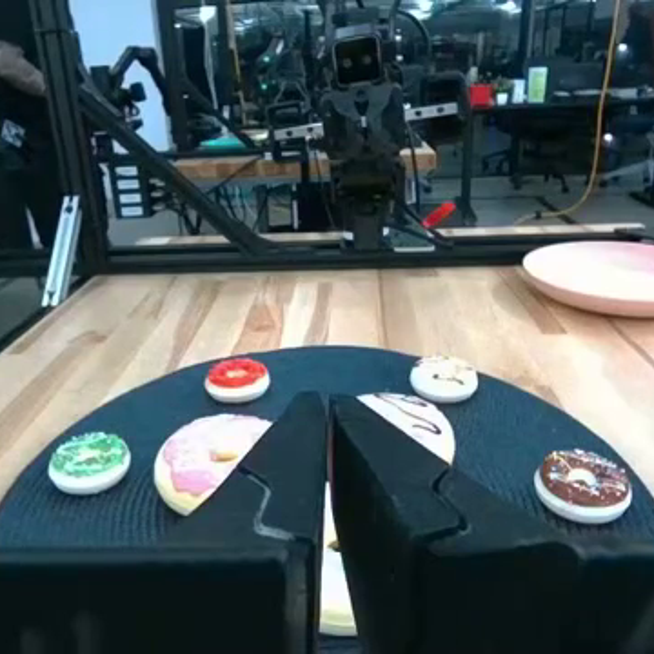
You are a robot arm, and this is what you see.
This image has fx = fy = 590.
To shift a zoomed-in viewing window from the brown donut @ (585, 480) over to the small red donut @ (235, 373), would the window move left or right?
left

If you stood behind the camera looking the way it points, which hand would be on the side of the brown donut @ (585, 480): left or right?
right

